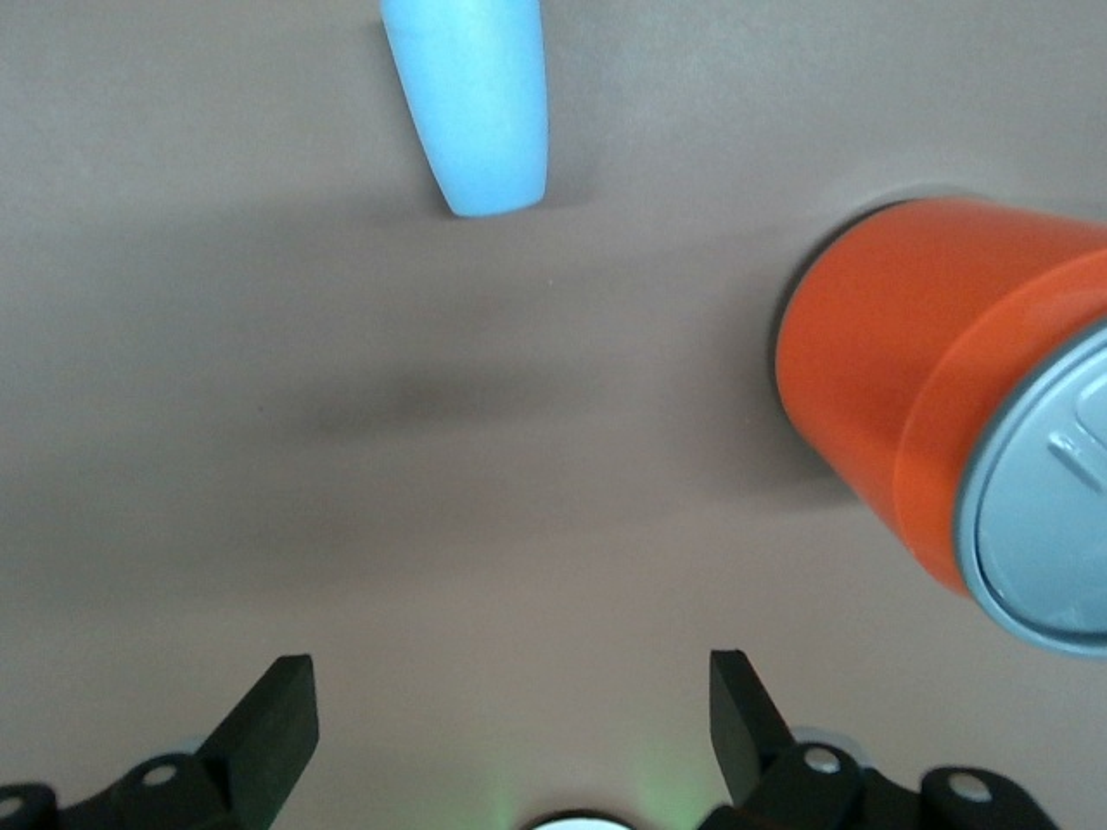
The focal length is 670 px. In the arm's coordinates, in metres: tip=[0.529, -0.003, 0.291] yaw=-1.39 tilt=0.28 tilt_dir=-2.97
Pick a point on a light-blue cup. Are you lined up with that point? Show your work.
Light-blue cup: pixel (471, 61)
Where the gripper would land: (536, 335)
Offset right in the picture: about -0.025 m
Offset up in the picture: about 0.152 m
Picture right, in the arm's axes = (cos(yaw), sin(yaw)) = (cos(-1.39), sin(-1.39)) = (0.180, -0.984)
Picture up, in the arm's axes = (-sin(yaw), cos(yaw)) = (0.984, 0.180)
Move = offset right * picture right + offset up * picture up = -0.025 * (0.180, -0.984) + 0.152 * (0.984, 0.180) = (0.145, 0.052) m
Goal = tip + move = (0.529, -0.003) + (0.145, 0.052) = (0.674, 0.049) m
Distance to move = sqrt(0.145^2 + 0.052^2) = 0.154 m
Lined up (within 0.02 m)? 0.154 >= 0.02, so no
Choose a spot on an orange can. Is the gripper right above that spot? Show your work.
Orange can: pixel (943, 341)
Where the gripper would land: (536, 335)
Offset right in the picture: about 0.174 m
Offset up in the picture: about 0.038 m
Picture right, in the arm's axes = (cos(yaw), sin(yaw)) = (cos(-1.39), sin(-1.39)) = (0.180, -0.984)
Picture up, in the arm's axes = (-sin(yaw), cos(yaw)) = (0.984, 0.180)
Move = offset right * picture right + offset up * picture up = 0.174 * (0.180, -0.984) + 0.038 * (0.984, 0.180) = (0.069, -0.164) m
Goal = tip + move = (0.529, -0.003) + (0.069, -0.164) = (0.598, -0.167) m
Distance to move = sqrt(0.069^2 + (-0.164)^2) = 0.178 m
Lined up (within 0.02 m)? 0.178 >= 0.02, so no
